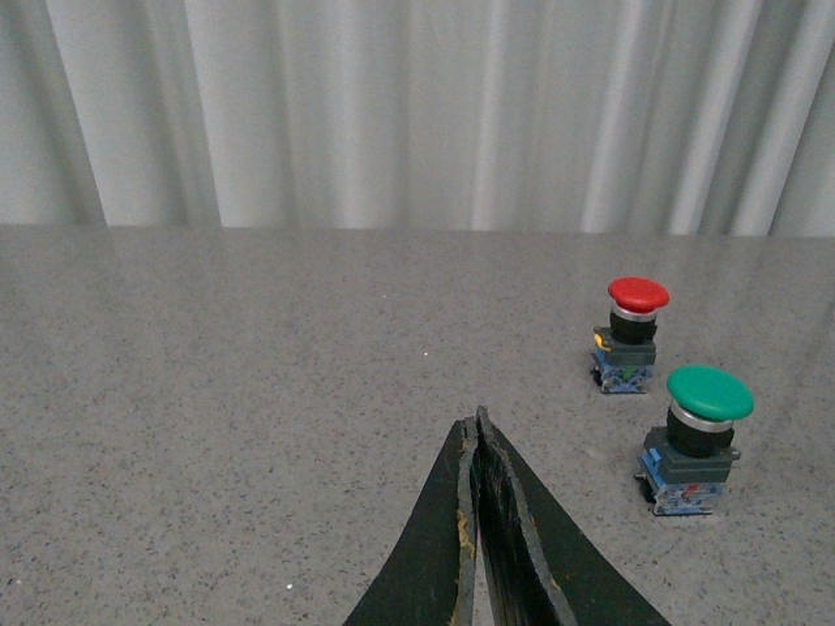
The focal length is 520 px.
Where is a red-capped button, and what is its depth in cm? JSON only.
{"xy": [636, 294], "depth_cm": 33.5}
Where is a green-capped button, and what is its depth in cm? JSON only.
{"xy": [702, 390], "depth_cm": 24.6}
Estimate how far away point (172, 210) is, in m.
0.686
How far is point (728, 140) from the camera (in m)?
0.616
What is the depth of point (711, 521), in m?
0.270
